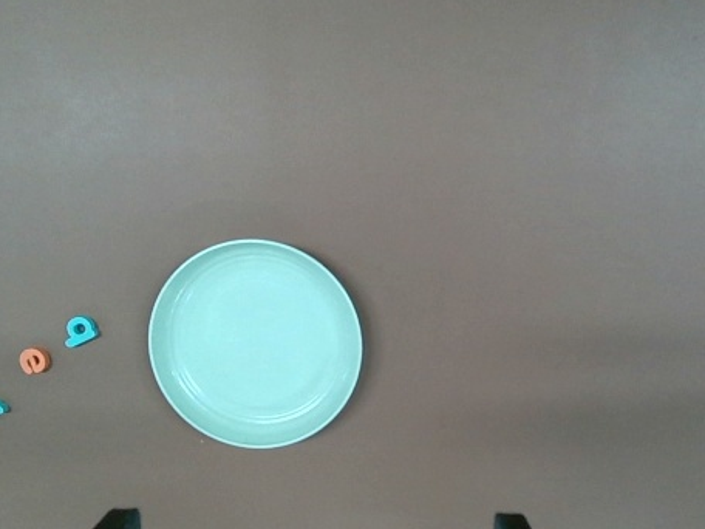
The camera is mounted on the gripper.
Question: More than 30 cm between the camera and the green plate seen at (257, 342)?
Answer: yep

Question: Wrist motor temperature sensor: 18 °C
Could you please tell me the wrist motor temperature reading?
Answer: 18 °C

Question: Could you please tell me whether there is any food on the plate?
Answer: No, it's empty.

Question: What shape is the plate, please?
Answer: It's round.

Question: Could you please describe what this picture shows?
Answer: A pale green round plate sits on a plain brownish-grey surface, with a few small blue and orange letter-shaped pieces to its left and two dark gripper tips at the bottom edge.

Question: What's the z-distance of pixel (670, 320) from the camera?
Answer: From the lens, pixel (670, 320) is about 55.8 cm away.

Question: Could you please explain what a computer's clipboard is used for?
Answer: It temporarily holds copied or cut content so that it can be pasted elsewhere.

